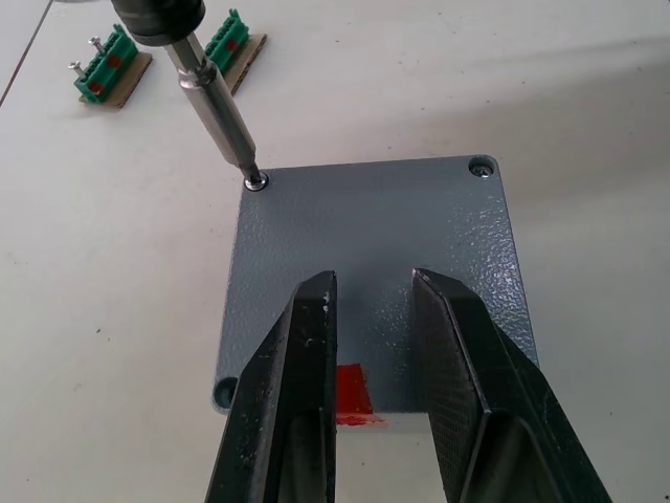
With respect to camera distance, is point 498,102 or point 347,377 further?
point 498,102

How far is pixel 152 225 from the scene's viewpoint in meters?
0.206

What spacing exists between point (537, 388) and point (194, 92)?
3.65 inches

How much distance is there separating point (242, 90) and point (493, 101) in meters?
0.144

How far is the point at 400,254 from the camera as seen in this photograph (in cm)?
10.8

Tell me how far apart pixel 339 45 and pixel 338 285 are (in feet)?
0.657

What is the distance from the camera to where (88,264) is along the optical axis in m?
0.201

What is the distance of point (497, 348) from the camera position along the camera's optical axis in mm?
67

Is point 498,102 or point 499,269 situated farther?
point 498,102

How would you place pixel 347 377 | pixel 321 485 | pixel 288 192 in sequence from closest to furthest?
pixel 321 485
pixel 347 377
pixel 288 192

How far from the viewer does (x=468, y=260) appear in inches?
4.19

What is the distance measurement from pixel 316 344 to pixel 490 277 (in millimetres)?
56

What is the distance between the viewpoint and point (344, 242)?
110 millimetres

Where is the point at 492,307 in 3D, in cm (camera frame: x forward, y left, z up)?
(10.1, -3.8, -1.4)

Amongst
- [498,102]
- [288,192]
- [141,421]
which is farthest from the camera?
[498,102]

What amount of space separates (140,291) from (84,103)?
155 mm

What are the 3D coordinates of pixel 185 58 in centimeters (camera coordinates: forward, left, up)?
(8.6, 3.1, 4.1)

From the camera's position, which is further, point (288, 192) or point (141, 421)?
point (141, 421)

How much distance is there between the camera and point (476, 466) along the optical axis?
0.064 m

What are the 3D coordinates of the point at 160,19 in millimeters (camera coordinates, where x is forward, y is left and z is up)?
(75, 32, 43)

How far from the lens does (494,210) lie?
0.112 m

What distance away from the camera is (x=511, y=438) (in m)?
0.059

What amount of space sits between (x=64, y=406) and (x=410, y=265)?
0.158m
